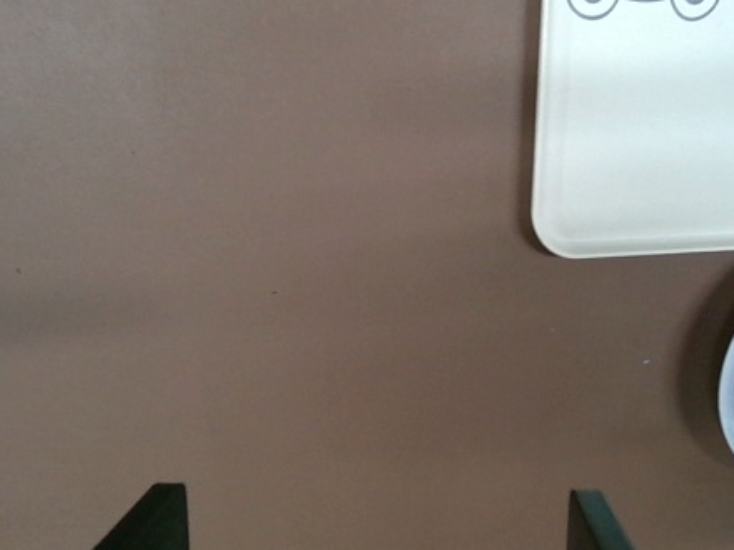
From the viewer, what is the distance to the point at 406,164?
1.366 feet

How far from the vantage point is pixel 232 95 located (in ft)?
1.301

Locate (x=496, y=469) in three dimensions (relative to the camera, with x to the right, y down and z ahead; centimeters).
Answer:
(10.0, 15.1, 49.3)

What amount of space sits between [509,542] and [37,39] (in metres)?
0.482

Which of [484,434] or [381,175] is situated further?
[484,434]

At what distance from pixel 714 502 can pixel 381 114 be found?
1.399 feet

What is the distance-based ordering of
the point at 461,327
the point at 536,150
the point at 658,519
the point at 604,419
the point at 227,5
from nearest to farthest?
1. the point at 227,5
2. the point at 536,150
3. the point at 461,327
4. the point at 604,419
5. the point at 658,519

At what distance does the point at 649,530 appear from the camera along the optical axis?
525 millimetres

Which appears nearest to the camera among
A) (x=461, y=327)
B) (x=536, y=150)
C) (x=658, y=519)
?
(x=536, y=150)

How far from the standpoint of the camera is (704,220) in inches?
17.42

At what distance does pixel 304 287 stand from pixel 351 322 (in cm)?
4.0

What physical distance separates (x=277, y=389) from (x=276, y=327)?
4.6cm

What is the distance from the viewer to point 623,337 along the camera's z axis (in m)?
0.467

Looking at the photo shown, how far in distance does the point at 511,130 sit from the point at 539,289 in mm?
113

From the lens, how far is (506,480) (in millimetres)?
497

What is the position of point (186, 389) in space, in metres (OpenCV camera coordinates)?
(-0.123, 0.078, 0.452)

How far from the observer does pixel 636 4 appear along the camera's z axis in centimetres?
39.4

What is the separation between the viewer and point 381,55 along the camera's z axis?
15.56 inches

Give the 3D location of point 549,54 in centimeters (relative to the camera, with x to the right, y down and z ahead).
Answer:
(11.5, -13.9, 39.9)

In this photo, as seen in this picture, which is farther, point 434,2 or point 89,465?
point 89,465

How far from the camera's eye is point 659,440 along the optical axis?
0.498m

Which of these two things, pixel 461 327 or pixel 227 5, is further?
pixel 461 327

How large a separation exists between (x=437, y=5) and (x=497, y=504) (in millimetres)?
368
